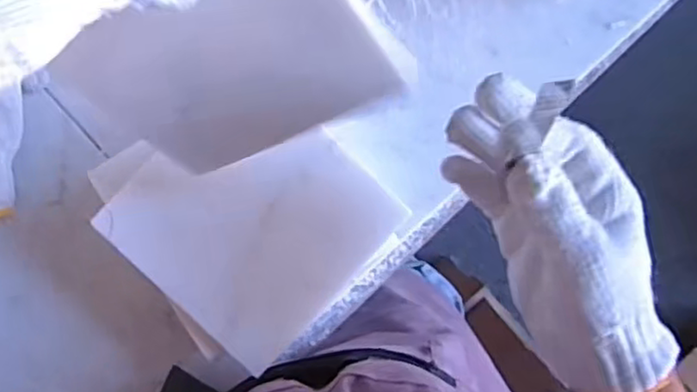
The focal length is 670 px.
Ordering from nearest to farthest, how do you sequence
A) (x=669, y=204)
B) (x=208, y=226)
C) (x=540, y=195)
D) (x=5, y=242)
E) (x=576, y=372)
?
(x=540, y=195), (x=576, y=372), (x=208, y=226), (x=5, y=242), (x=669, y=204)

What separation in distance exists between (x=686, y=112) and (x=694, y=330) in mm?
388

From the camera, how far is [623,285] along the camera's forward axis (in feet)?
1.065

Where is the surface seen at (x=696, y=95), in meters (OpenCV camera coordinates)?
(0.615, -0.180, 1.239)

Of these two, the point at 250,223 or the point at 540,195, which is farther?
the point at 250,223

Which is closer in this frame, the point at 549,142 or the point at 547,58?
the point at 549,142

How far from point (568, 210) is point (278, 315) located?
209 mm

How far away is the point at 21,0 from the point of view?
24.0 centimetres

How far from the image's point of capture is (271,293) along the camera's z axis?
0.452 metres

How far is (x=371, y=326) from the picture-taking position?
578 mm

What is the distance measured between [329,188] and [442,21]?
0.169 m

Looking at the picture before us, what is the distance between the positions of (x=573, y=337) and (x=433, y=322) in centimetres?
24.7

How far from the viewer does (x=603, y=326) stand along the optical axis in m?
0.325

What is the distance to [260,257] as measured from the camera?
45.0 cm

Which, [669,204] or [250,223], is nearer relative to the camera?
[250,223]

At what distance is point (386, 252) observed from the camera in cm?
53.1

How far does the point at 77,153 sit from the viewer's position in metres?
0.499

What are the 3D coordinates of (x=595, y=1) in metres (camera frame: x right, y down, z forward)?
(0.188, -0.150, 0.525)

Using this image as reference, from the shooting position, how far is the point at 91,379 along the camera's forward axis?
51.6 cm

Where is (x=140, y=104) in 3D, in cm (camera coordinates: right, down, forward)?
(-11.7, -5.1, 36.8)

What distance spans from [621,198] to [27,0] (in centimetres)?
28.2

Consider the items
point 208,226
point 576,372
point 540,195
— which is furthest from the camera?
point 208,226

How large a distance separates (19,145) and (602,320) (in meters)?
0.411
